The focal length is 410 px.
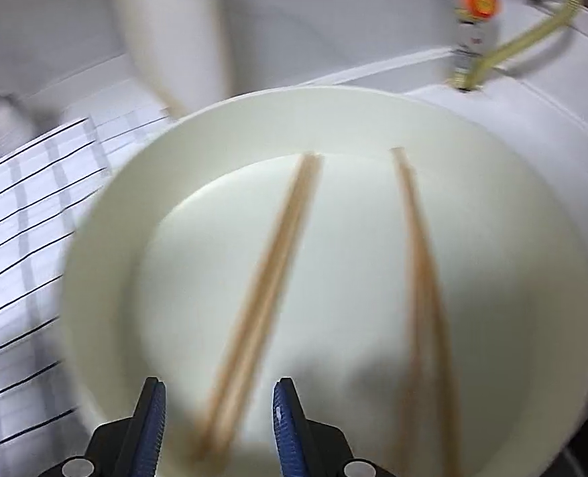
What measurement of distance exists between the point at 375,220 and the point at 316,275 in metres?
0.062

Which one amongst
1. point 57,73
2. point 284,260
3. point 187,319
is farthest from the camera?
point 57,73

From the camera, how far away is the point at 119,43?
1.592 feet

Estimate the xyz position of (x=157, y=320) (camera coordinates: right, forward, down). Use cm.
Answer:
(-8.2, 23.4, 4.9)

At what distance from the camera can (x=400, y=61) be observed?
425mm

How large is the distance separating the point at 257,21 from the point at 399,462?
33.1 cm

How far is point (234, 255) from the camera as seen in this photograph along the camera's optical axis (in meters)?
0.266

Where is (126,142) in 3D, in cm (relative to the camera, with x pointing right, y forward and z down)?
(-16.6, 39.0, -10.3)

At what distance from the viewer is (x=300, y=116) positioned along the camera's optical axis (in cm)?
30.9

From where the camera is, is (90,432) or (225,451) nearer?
(225,451)

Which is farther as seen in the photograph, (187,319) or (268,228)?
(268,228)

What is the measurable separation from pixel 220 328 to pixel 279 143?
15.9 centimetres

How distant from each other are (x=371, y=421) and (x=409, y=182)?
18.0cm

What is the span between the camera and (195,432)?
0.188m

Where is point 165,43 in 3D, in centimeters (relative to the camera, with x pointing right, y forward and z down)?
(-11.2, 34.8, -18.9)

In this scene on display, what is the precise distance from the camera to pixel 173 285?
252 mm

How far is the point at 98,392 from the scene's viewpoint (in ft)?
0.520

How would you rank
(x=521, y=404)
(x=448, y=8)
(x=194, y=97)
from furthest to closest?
(x=448, y=8) > (x=194, y=97) > (x=521, y=404)

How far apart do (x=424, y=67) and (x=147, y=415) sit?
47.2 cm

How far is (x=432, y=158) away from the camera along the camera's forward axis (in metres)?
0.301

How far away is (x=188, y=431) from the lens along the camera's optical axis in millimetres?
188

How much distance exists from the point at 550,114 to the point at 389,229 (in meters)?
0.295

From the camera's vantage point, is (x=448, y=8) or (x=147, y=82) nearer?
(x=448, y=8)
